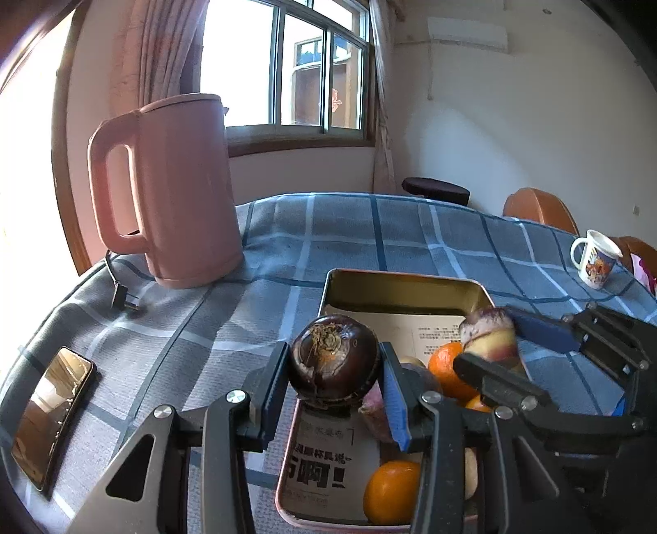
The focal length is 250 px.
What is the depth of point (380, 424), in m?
0.120
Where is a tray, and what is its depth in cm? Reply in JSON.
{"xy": [331, 459], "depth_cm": 12.3}
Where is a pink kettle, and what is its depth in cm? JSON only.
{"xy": [190, 242], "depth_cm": 25.8}
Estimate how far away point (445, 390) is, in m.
0.145
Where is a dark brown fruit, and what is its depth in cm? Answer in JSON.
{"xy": [336, 358], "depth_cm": 10.1}
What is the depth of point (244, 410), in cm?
7.4
